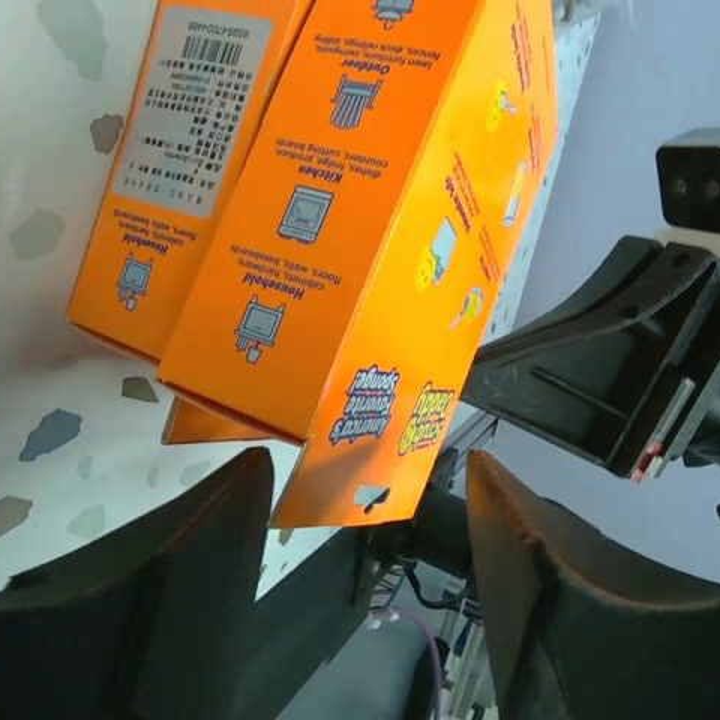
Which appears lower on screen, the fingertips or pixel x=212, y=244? The fingertips.
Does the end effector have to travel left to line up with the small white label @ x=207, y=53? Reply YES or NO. YES.
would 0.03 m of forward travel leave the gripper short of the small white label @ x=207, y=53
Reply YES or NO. YES.
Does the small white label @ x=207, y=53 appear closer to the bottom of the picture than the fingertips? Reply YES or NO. NO.
